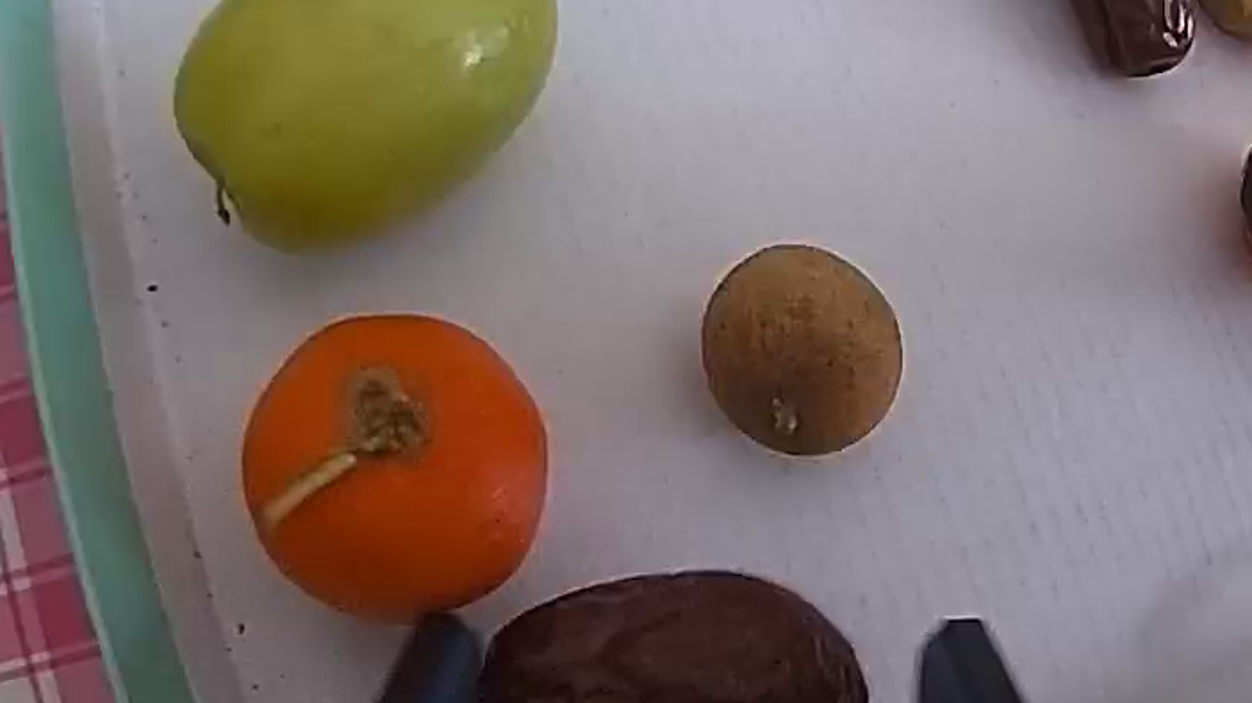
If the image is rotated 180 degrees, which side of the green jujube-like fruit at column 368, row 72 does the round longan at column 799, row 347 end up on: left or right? left
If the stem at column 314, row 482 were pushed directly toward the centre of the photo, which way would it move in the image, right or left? right
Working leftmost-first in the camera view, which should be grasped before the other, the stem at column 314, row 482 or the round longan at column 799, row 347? the stem
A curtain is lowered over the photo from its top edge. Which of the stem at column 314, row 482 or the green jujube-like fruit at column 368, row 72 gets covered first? the green jujube-like fruit
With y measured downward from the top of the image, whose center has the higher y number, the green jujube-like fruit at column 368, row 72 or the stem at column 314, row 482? the stem
